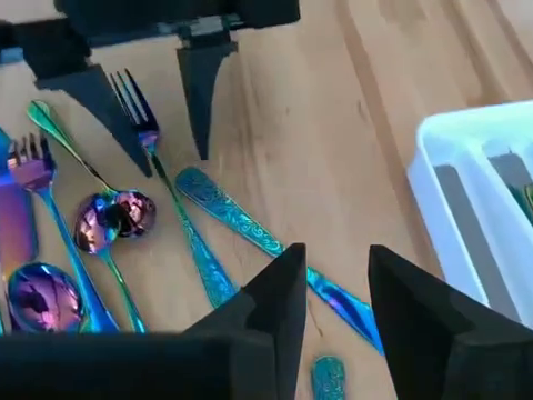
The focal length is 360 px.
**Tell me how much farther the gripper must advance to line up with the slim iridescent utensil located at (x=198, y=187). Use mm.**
135 millimeters

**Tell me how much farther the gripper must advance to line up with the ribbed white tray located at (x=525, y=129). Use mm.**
165 millimeters

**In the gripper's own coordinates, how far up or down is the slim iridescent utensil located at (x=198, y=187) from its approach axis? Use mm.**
down by 23 millimeters

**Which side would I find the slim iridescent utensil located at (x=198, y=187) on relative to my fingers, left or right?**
left

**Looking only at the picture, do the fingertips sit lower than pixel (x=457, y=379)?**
no

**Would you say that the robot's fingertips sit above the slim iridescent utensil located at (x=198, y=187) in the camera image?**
no

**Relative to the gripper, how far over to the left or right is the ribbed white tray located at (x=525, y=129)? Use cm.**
right by 14.8 centimeters

